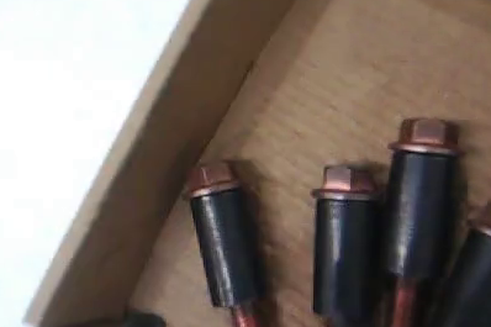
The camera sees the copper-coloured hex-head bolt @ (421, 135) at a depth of 18 cm.
